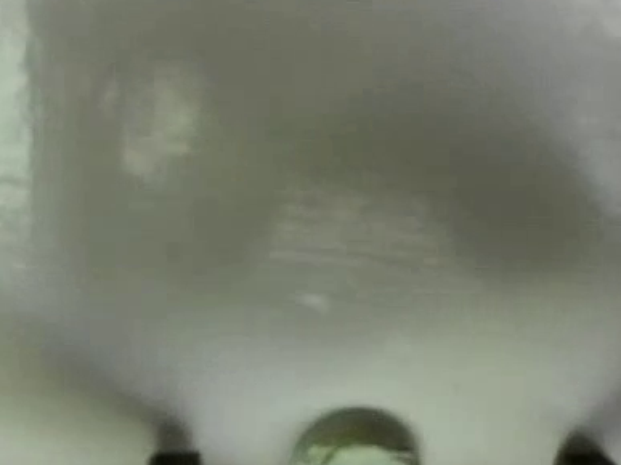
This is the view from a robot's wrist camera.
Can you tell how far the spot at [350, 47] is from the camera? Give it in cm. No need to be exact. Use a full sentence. The spot at [350, 47] appears at a camera distance of 14 cm.
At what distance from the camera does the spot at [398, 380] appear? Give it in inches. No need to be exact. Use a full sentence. The spot at [398, 380] has a depth from the camera of 6 in.
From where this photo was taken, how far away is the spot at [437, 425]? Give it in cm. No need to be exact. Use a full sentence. The z-distance from the camera to the spot at [437, 425] is 17 cm.
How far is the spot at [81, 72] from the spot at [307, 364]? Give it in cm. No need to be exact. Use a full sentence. Between the spot at [81, 72] and the spot at [307, 364], the distance is 5 cm.
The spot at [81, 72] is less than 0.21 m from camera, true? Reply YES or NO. YES
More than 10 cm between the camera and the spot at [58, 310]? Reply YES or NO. YES
